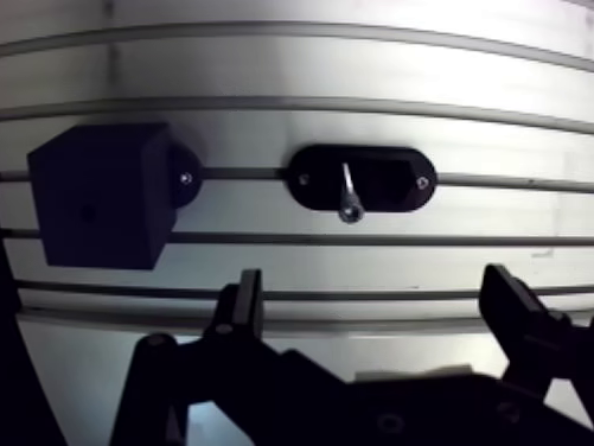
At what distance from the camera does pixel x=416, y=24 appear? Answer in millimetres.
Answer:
approximately 273 mm
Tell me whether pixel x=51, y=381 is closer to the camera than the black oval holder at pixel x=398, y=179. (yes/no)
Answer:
no
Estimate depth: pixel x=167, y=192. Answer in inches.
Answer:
approximately 11.6 in
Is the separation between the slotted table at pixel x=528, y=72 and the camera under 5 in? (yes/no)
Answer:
no
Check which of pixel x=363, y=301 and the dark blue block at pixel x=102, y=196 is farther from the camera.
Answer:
pixel x=363, y=301
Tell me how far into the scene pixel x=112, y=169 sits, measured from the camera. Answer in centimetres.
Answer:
approximately 23.8 cm
